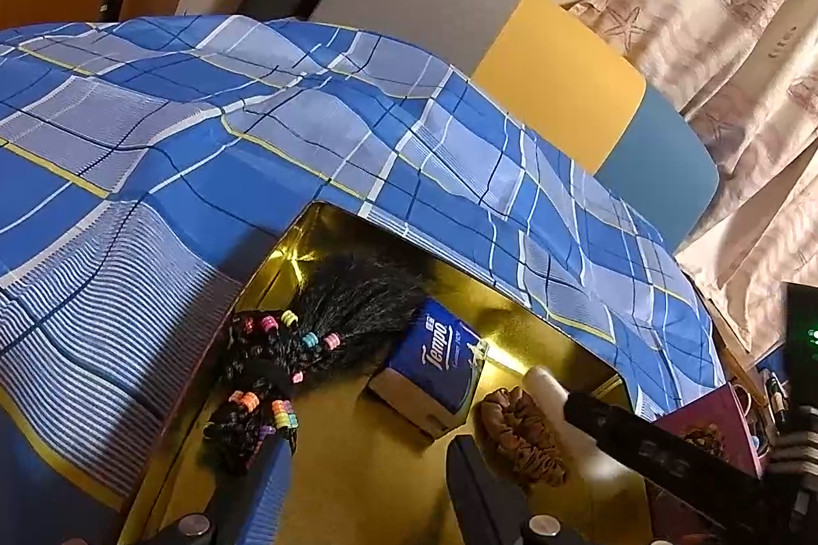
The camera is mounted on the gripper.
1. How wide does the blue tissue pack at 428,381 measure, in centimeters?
Close to 5.1 cm.
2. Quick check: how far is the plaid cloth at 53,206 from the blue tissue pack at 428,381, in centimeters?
Looks like 26.4 cm.
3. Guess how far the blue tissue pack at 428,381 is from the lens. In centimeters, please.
I'd estimate 21.6 cm.
